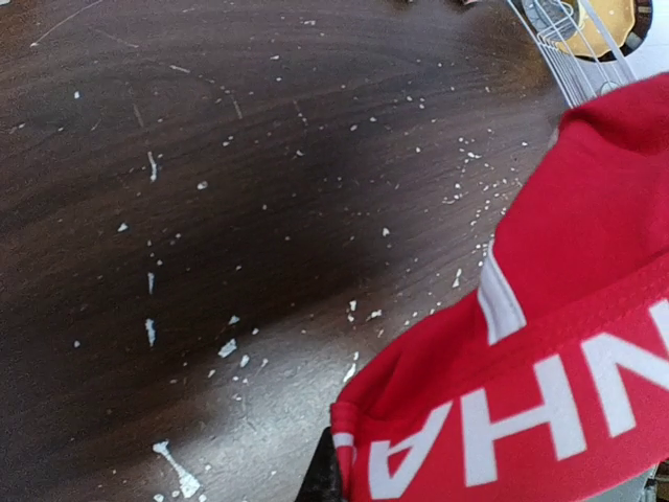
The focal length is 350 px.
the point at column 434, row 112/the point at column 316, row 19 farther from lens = point at column 434, row 112
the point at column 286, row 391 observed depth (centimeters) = 16.7
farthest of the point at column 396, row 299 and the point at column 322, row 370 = point at column 396, row 299
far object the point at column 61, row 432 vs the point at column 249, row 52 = point at column 249, row 52
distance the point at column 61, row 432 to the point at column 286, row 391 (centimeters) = 11.5
